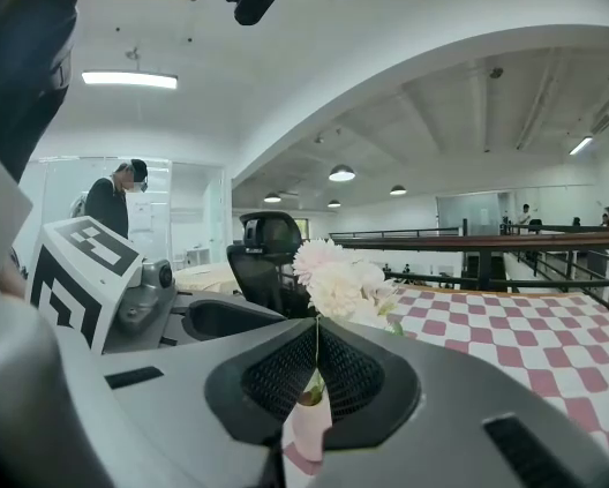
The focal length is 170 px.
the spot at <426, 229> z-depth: 5.66 metres.
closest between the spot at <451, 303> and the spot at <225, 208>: The spot at <451, 303>.
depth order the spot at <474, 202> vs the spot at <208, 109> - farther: The spot at <474, 202>.
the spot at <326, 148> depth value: 4.36 metres.
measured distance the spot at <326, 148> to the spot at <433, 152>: 3.67 metres.
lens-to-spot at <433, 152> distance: 4.44 metres.
